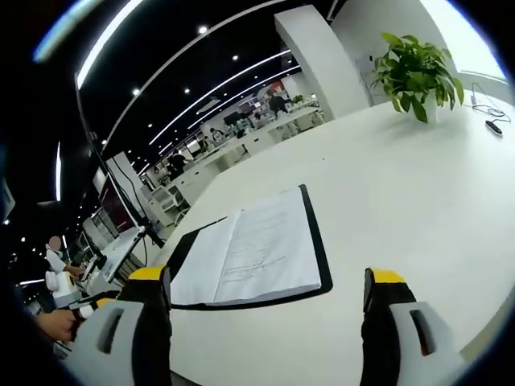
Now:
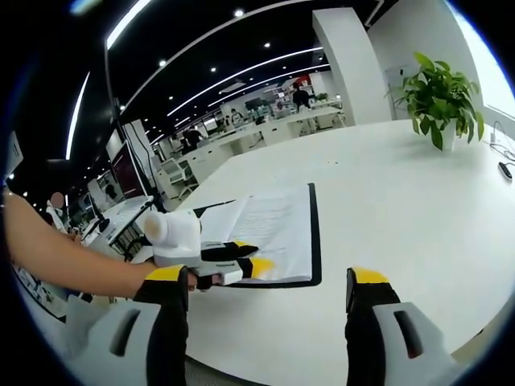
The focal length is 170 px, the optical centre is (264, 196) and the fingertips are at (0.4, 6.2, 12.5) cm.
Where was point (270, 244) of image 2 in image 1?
[270, 255]
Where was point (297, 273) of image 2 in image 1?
[305, 282]
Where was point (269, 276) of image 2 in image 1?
[275, 290]
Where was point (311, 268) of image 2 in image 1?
[318, 275]
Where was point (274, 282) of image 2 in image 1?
[283, 296]
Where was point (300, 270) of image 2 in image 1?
[307, 279]
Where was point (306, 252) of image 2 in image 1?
[309, 258]
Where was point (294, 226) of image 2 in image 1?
[292, 232]
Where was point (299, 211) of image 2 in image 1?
[295, 216]
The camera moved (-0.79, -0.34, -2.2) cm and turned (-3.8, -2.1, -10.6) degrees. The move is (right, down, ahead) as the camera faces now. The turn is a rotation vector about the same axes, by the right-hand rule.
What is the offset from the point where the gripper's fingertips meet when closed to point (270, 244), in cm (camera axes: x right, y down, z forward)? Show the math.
In image 1: (270, 255)
Lens distortion: small
With the camera's turn undone = (270, 255) rotated by (3.8, 2.1, 10.6) degrees = (266, 243)
Disparity in x = 266 − 270 = -4 px, too small to triangulate
Depth by eye ≈ 31.6 cm
Right of the camera = (x − centre x) × depth / focal length = (270 − 264) × 31.6 / 170 = 1.1 cm
Down from the camera = (y − centre y) × depth / focal length = (244 − 196) × 31.6 / 170 = 8.9 cm
From the fingertips = (right, down, depth) − fingertips = (1.1, 8.9, 31.6) − (0.4, 6.2, 12.5) = (0.7, 2.7, 19.1) cm
Between the fingers? no
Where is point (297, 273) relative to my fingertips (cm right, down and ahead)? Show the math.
In image 1: (305, 282)
Lens distortion: too large to triangulate
Depth by eye ≈ 23.7 cm
Right of the camera ≈ 5.1 cm
Down from the camera ≈ 11.7 cm
From the fingertips = (right, down, depth) − fingertips = (5.1, 11.7, 23.7) − (0.4, 6.2, 12.5) = (4.7, 5.5, 11.2) cm
Between the fingers? no
